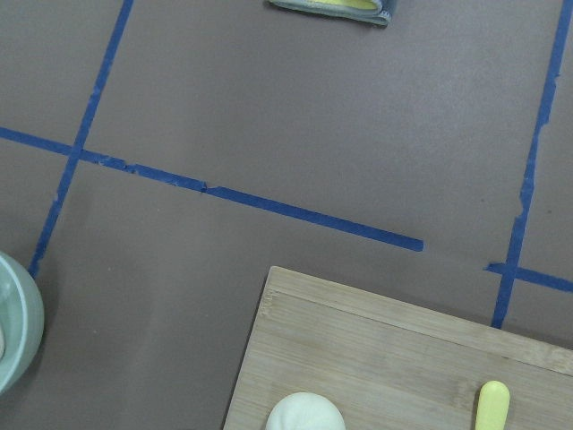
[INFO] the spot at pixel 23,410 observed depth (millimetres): 353
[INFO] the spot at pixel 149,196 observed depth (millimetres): 373
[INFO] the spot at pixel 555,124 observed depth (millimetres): 358
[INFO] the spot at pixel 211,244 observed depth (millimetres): 363
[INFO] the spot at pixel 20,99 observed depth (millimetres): 396
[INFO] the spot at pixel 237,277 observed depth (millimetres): 358
